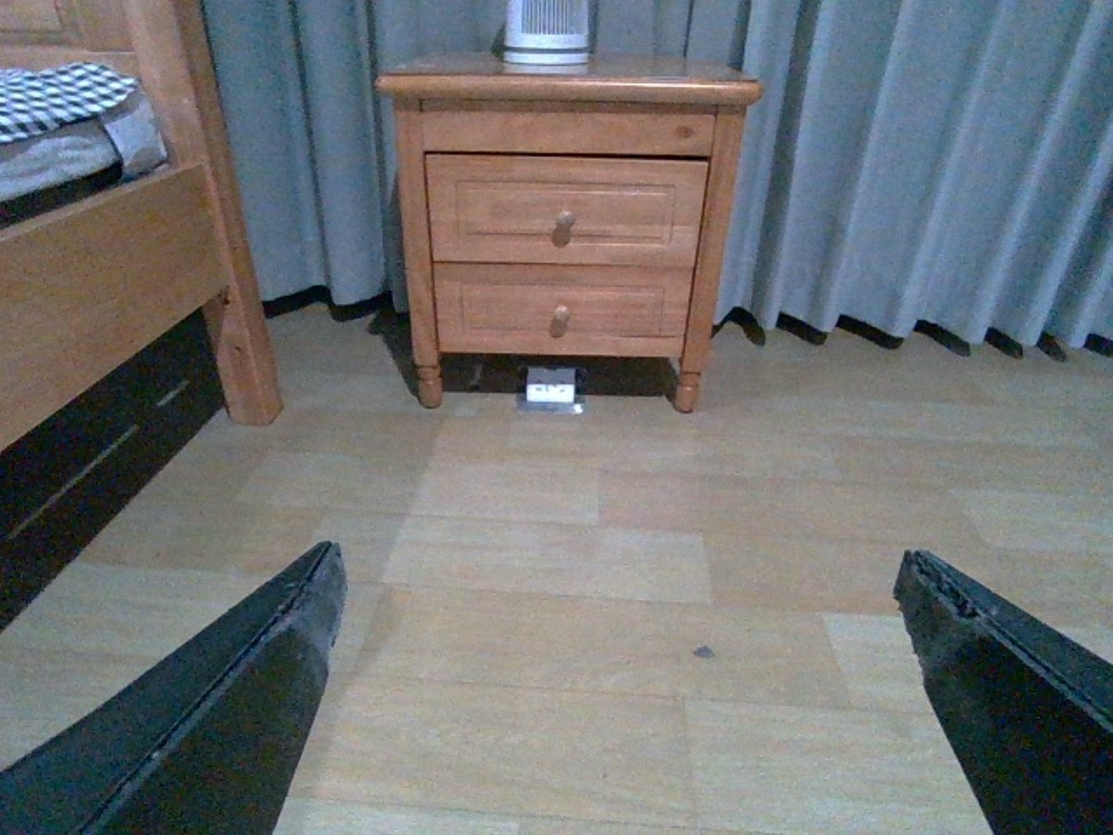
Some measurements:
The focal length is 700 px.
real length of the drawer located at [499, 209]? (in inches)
Approximately 14.3 inches
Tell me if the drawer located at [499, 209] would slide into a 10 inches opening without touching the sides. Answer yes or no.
Yes
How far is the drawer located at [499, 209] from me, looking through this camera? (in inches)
Approximately 36.6 inches
